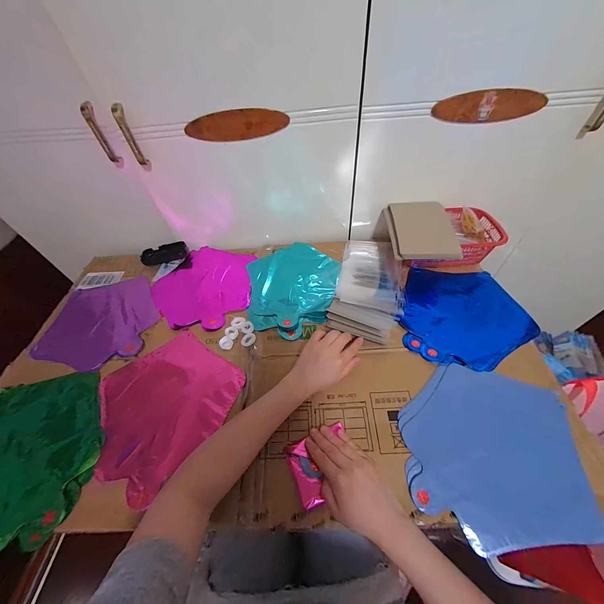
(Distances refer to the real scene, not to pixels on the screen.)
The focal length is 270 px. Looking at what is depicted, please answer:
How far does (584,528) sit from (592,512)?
25 mm

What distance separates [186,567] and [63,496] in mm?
260

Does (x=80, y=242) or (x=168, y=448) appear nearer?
(x=168, y=448)

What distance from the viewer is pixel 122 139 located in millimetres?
512

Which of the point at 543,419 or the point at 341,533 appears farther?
the point at 341,533

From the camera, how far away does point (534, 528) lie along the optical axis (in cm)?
33.4

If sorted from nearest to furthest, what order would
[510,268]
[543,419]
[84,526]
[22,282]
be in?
[84,526], [543,419], [22,282], [510,268]

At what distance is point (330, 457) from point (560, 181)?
1345 mm

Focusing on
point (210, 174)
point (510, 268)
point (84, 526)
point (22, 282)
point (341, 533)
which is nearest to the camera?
point (84, 526)

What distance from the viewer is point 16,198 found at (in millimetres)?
738

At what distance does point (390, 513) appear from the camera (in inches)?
13.06

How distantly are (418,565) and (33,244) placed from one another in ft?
3.917

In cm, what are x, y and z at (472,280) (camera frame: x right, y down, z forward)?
(38.3, -4.9, 59.6)

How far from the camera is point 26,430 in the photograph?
0.436 m

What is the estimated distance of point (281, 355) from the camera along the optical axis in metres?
0.502

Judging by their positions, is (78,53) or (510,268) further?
(510,268)

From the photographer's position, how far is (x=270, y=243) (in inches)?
28.57

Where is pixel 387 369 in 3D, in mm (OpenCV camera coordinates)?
(150, 120, 469)

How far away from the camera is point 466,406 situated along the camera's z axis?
0.427m

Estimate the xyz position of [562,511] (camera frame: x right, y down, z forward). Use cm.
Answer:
(33.4, 26.9, 34.0)

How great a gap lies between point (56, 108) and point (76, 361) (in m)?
0.758

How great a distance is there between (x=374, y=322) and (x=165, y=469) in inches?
16.39

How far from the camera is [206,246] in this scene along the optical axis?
0.723 metres
